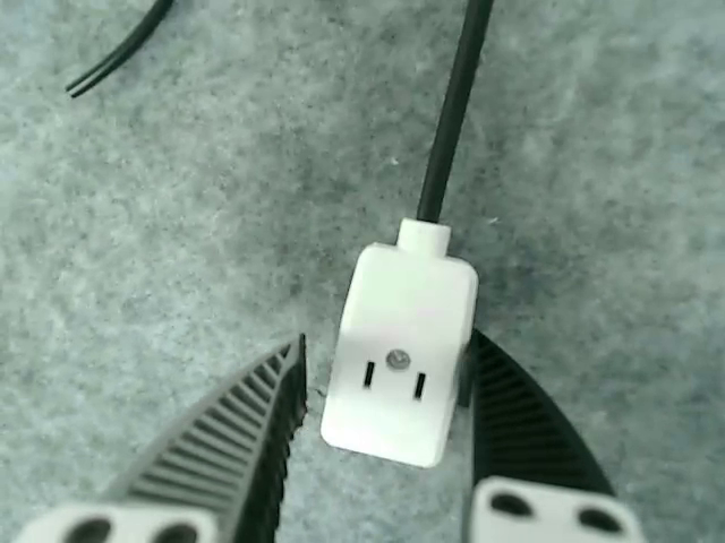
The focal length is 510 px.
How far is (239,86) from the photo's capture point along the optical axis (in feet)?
0.373

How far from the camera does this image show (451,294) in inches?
4.11

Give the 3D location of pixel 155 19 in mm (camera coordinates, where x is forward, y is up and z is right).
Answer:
(112, 53, -42)

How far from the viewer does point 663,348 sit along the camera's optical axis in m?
0.117

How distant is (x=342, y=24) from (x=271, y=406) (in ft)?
0.260

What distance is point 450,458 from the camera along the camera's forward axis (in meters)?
0.125

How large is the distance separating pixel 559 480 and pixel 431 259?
0.149 ft

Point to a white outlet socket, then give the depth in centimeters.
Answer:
(399, 354), 10.7 centimeters

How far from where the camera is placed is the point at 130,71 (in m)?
0.116

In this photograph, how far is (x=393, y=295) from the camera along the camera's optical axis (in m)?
0.106

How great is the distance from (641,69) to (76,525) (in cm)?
12.3

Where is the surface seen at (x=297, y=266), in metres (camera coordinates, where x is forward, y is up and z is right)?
(0.120, 0.000, -0.013)

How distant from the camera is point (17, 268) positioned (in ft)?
0.420

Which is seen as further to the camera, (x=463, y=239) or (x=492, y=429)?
(x=463, y=239)

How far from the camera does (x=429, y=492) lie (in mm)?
128

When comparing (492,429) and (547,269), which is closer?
(492,429)
